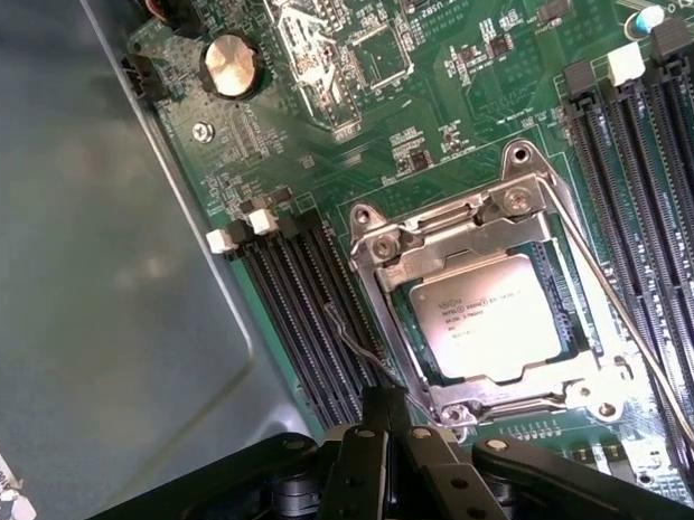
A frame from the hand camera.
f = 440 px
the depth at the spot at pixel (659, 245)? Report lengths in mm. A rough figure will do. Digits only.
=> 131
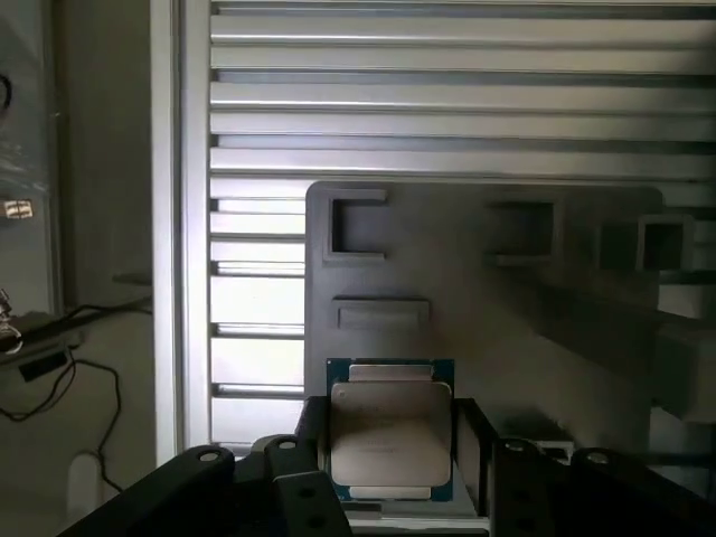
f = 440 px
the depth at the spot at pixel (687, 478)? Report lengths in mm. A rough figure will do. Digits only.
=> 274
